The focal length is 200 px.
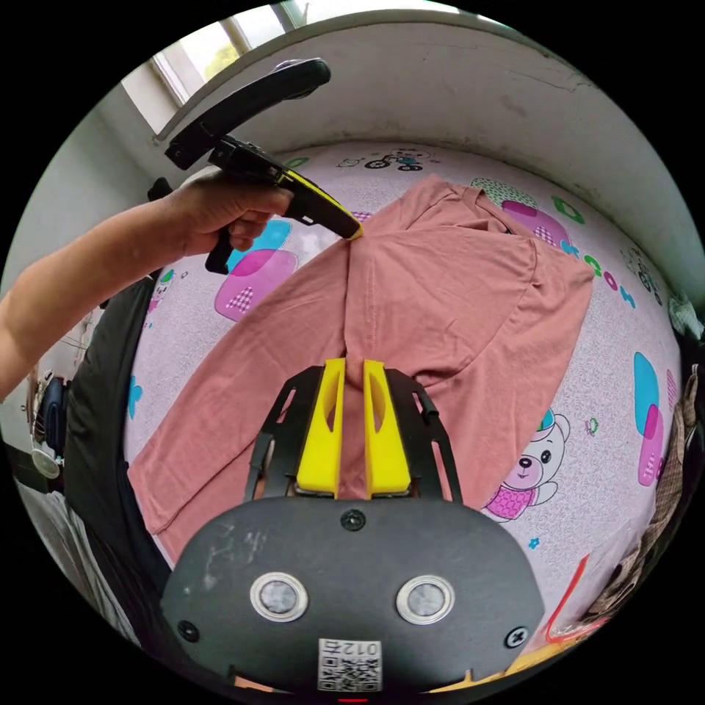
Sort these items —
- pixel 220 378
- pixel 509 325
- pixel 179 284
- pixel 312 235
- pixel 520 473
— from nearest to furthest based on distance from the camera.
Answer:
pixel 520 473 → pixel 509 325 → pixel 220 378 → pixel 312 235 → pixel 179 284

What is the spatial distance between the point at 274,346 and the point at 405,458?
8.10 inches

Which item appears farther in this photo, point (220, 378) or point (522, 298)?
point (220, 378)

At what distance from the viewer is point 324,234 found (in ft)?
0.945

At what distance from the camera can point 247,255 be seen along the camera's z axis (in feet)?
1.035

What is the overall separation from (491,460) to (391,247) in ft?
0.844

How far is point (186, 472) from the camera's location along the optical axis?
20.4cm

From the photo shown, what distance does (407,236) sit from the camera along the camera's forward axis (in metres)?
0.234

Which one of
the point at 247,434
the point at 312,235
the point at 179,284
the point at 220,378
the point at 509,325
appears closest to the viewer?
the point at 509,325

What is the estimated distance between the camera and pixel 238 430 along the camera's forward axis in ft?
0.685

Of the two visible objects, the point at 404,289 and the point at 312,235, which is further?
the point at 312,235

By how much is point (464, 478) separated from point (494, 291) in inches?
7.73

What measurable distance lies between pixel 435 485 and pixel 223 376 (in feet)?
0.865

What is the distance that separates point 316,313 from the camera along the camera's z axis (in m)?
0.234

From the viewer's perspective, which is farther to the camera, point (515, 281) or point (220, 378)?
point (220, 378)

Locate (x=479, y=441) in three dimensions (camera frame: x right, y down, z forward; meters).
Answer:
(0.114, 0.074, 0.154)

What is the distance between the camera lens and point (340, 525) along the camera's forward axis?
4.1 cm

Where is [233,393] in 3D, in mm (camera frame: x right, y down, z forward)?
(-146, 43, 225)

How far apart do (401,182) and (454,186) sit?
105 mm

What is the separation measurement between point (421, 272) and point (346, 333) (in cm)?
11.2

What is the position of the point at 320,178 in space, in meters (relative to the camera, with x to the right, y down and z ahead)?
(-0.074, -0.423, 0.370)

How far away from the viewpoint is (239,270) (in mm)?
307

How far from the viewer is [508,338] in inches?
6.81
